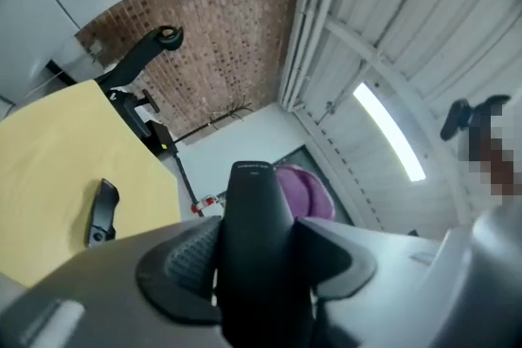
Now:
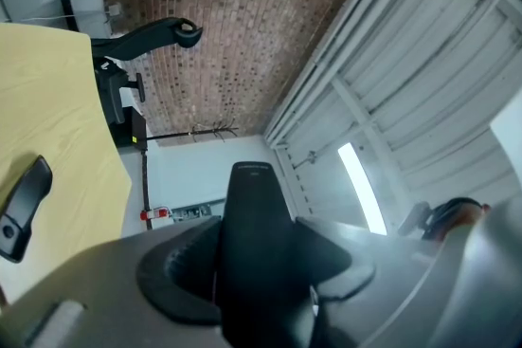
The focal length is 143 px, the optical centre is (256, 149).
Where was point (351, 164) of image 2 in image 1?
[371, 104]
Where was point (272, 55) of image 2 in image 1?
[257, 21]
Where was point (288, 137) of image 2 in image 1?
[302, 95]
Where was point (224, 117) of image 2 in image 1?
[234, 97]
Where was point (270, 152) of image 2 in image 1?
[289, 115]
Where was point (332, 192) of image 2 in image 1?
[360, 137]
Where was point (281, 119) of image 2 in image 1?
[290, 80]
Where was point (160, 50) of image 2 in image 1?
[153, 62]
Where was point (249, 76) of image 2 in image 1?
[243, 49]
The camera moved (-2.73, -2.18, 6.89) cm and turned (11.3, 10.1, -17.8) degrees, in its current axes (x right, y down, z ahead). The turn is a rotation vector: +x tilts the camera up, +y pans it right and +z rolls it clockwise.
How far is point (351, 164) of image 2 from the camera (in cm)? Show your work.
In image 1: (371, 104)
Lens distortion: too large to triangulate
Estimated depth ≈ 132.1 cm
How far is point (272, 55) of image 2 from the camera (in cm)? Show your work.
In image 1: (257, 21)
Lens distortion: too large to triangulate
Estimated depth ≈ 144.2 cm
